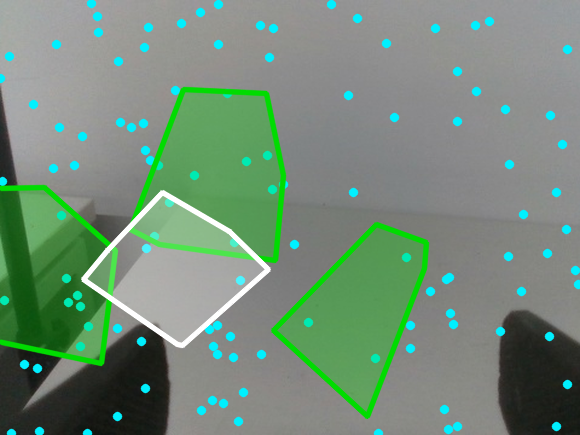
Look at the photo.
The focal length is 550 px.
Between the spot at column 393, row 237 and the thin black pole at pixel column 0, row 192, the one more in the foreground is the thin black pole at pixel column 0, row 192.
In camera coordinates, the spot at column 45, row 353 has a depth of 499 mm.
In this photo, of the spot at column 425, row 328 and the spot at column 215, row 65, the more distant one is the spot at column 215, row 65.
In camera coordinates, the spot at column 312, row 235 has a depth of 598 mm.
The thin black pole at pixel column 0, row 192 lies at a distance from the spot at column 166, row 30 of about 257 mm.
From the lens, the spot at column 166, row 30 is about 597 mm away.
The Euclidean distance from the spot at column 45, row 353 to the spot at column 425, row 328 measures 333 mm.
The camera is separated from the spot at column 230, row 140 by 643 mm.
